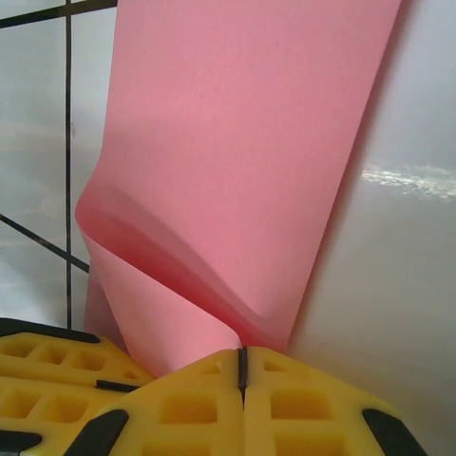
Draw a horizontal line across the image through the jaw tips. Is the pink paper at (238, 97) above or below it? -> above
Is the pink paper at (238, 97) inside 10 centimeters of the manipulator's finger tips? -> yes
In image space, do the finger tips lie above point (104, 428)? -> yes
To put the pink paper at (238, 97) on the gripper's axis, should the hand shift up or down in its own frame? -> up
